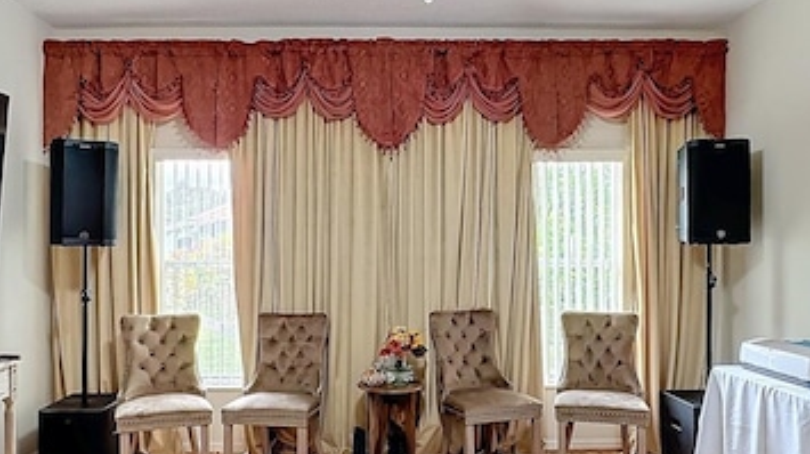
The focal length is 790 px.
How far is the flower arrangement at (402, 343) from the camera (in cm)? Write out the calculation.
Edges: (378, 350), (427, 350)
Real size ≈ 29.2 cm
Size in the image = 427 - 378 = 49 px
Depth = focal length · real size / size in the image = 790 · 29.2 / 49 = 470.8 cm
